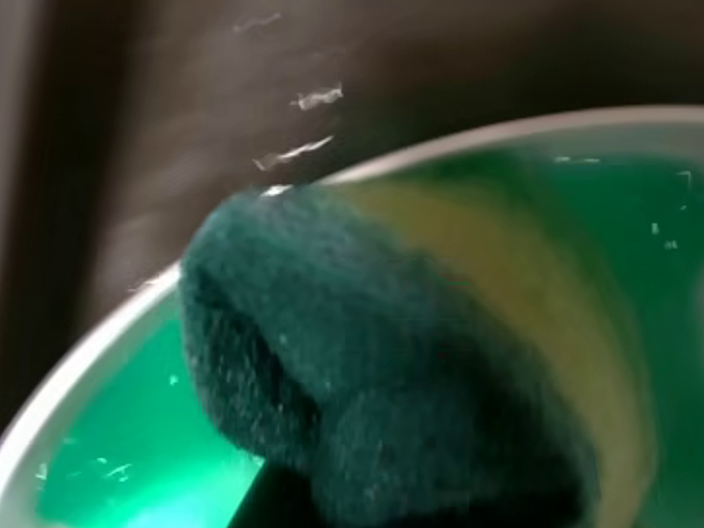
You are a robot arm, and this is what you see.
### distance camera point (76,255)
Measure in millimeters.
90 millimeters.

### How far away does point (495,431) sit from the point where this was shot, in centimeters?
7.1 centimeters.

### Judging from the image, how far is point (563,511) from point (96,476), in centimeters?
7.3 centimeters.

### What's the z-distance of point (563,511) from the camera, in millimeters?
72 millimeters.

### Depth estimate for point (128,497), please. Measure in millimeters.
105 millimeters.

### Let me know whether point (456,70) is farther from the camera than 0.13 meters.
No.

